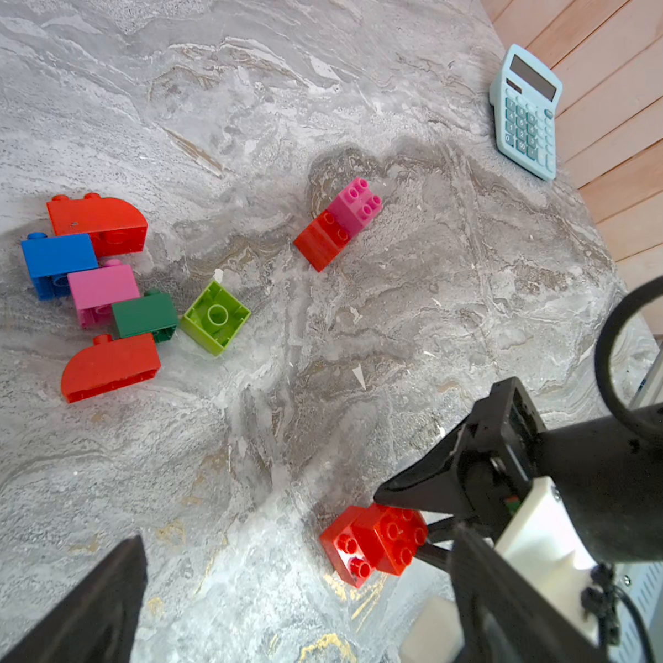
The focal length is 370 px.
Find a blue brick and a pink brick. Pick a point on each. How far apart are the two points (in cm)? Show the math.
Blue brick: pixel (56, 256), depth ≈ 19.2 cm
Pink brick: pixel (104, 286), depth ≈ 19.9 cm
Offset in the image plane ≈ 2.5 cm
Depth offset = 19.9 − 19.2 = 0.7 cm
Total distance = √(offset in the image plane² + depth offset²) = √(2.5² + 0.7²) = 2.6 cm
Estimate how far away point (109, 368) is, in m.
0.190
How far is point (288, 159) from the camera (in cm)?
32.3
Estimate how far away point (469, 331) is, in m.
0.374
